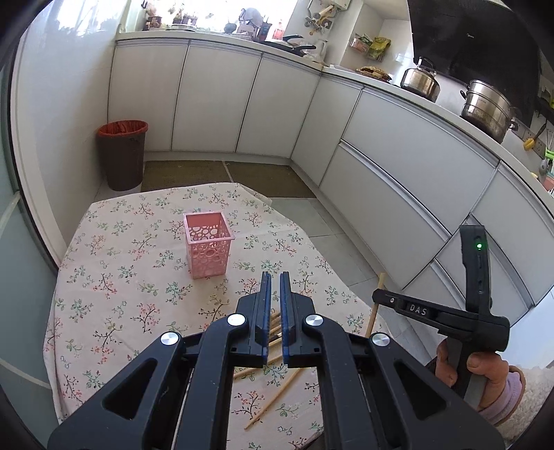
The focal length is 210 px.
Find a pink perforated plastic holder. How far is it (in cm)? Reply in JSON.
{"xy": [203, 263], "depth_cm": 35.1}
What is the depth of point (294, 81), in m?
1.056
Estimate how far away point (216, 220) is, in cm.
38.9
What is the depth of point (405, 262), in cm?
74.8
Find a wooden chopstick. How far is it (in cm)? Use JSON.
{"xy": [295, 374], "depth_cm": 28.5}
